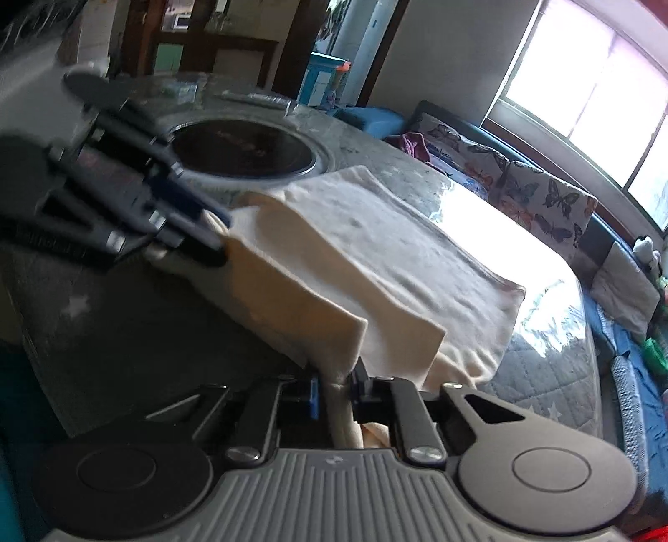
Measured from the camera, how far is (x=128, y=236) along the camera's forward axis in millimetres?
114

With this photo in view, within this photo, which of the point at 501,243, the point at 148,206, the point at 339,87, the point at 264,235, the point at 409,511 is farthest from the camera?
the point at 339,87

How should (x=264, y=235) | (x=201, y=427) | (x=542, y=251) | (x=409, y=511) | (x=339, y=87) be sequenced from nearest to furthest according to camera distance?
(x=409, y=511)
(x=201, y=427)
(x=264, y=235)
(x=542, y=251)
(x=339, y=87)

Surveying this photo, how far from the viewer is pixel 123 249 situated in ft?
0.36

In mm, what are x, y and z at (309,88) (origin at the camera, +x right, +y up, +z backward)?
(-270, 2176, -2851)

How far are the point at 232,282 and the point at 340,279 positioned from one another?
91 mm

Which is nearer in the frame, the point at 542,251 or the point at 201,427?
the point at 201,427

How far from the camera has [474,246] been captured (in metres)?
0.40

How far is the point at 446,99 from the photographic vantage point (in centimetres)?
166.2

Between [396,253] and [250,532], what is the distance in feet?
0.96

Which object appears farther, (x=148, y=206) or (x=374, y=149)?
(x=374, y=149)

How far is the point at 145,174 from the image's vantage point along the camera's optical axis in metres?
0.14

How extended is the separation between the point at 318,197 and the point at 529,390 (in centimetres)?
30.0

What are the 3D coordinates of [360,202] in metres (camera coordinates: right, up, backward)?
(0.032, 0.104, -0.361)

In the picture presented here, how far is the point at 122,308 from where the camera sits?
0.17m

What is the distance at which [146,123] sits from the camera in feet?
0.47

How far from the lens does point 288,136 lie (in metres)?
0.49

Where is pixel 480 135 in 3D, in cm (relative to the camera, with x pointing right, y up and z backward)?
(90.4, 95.2, -159.4)

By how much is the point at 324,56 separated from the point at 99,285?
3.44 meters

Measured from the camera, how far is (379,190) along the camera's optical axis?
1.317 feet

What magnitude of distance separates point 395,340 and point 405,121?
73.55 inches

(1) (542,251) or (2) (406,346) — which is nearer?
(2) (406,346)

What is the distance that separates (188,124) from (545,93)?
278.3cm
